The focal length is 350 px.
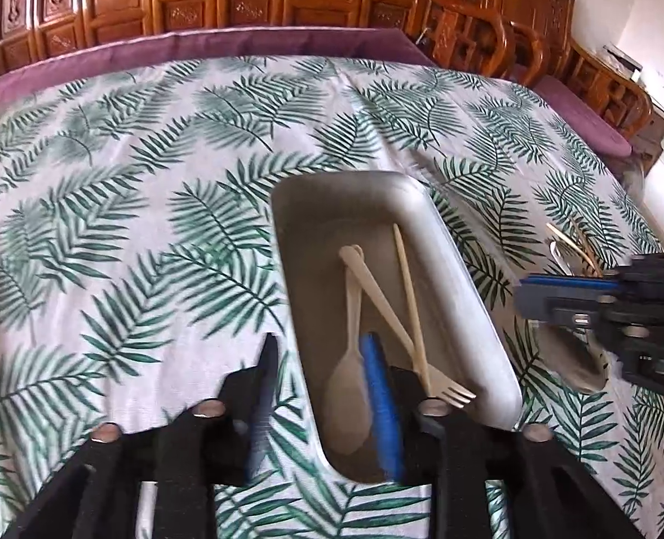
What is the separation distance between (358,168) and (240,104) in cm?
18.0

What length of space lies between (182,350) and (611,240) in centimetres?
51.0

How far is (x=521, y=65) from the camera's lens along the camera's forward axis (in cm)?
71.1

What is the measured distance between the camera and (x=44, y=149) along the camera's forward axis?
30.8 centimetres

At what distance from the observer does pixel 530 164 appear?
41.8 cm

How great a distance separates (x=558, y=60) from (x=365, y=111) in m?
1.43

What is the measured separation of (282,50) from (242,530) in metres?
0.94

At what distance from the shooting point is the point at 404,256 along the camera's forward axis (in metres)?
0.28

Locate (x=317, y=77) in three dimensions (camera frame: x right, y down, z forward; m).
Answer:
(-0.021, -0.286, 0.462)

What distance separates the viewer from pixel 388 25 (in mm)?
989

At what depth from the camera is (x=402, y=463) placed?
0.222 feet

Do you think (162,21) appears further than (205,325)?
Yes

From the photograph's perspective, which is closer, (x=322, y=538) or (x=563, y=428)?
(x=322, y=538)

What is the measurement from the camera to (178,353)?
211 mm

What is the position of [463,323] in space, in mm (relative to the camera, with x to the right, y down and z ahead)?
(90, 38, 225)

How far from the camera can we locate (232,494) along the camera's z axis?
0.17 metres

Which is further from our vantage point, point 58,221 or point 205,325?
point 58,221

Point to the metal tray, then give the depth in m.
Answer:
(458, 267), 0.224 m
